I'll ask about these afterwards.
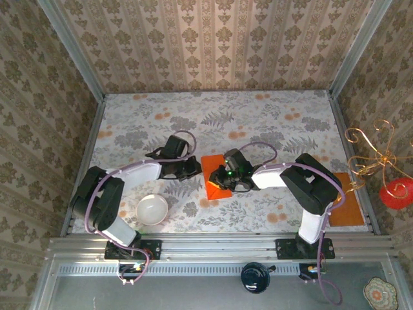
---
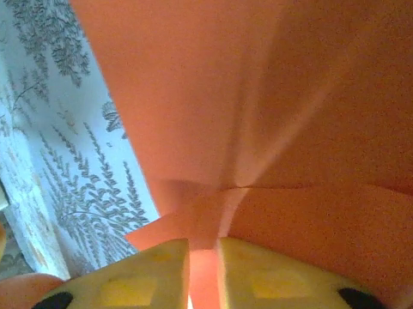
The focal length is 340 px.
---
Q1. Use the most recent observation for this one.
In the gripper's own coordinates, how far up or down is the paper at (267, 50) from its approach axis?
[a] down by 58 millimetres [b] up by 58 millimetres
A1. [b]

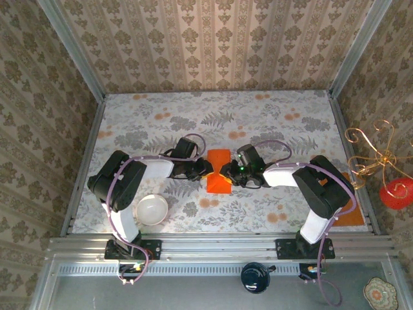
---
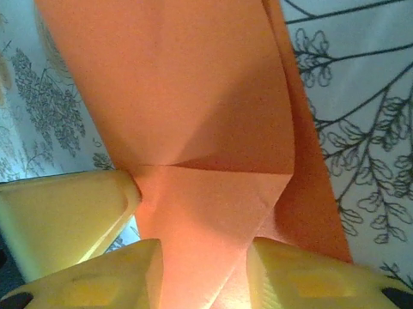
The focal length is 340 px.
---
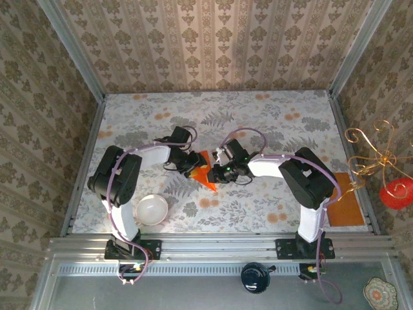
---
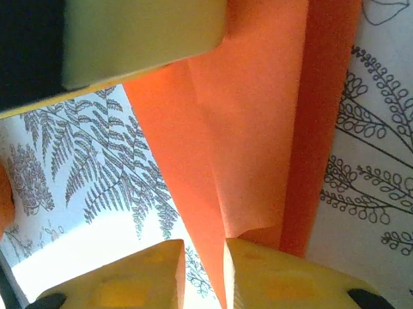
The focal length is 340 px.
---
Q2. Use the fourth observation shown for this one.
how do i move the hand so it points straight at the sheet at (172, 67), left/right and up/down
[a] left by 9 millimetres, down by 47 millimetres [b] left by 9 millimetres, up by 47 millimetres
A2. [b]

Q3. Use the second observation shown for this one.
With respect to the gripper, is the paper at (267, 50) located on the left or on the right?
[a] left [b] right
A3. [b]

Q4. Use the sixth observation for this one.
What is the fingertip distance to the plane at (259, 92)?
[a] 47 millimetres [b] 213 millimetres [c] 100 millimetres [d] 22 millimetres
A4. [a]

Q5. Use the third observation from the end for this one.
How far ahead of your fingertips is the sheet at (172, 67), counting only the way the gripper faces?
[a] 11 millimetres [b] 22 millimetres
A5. [b]

